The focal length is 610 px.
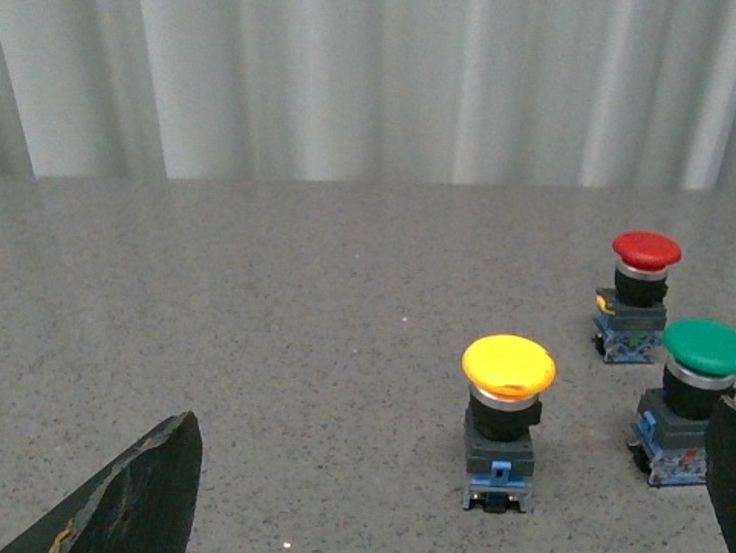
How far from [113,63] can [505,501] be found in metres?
0.617

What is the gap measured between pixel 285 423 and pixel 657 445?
0.614ft

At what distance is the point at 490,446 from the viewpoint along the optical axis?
25.6cm

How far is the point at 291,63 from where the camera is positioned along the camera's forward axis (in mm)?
638

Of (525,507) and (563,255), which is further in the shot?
(563,255)

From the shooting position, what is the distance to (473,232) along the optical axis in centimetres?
56.0

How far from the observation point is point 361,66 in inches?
25.11

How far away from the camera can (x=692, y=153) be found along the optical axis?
0.656 metres

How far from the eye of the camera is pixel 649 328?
0.364m

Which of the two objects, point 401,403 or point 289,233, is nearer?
point 401,403

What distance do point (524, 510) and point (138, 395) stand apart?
0.720 feet

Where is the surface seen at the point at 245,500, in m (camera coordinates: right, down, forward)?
(-0.057, 0.104, 0.281)

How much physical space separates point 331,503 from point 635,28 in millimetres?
548

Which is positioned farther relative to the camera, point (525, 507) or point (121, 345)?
point (121, 345)

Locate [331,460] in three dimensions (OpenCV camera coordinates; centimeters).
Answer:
(-1.8, 9.2, 30.4)

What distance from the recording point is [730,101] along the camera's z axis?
623 mm

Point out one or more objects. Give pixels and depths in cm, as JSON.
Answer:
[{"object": "yellow button", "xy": [508, 415], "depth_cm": 24.8}]

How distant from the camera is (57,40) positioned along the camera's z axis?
2.107 feet
